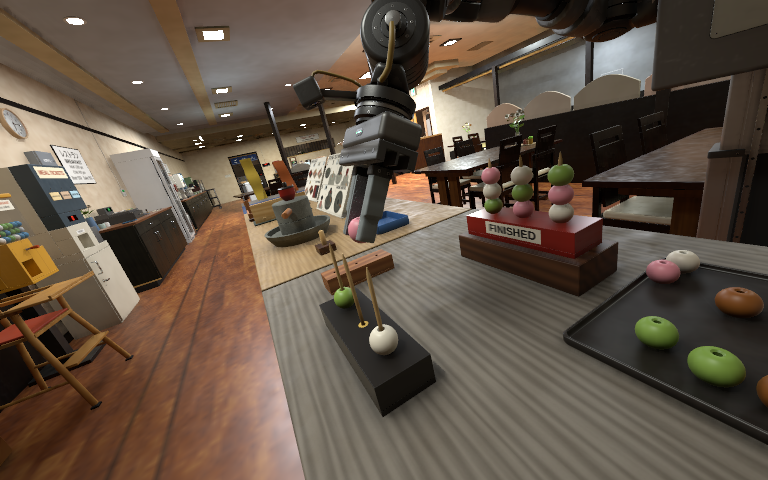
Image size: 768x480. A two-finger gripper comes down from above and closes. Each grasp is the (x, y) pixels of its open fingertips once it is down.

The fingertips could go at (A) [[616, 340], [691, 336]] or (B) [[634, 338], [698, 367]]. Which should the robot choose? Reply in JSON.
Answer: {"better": "A", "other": "blocked"}

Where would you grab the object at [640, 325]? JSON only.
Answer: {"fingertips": [[621, 332], [694, 350]]}

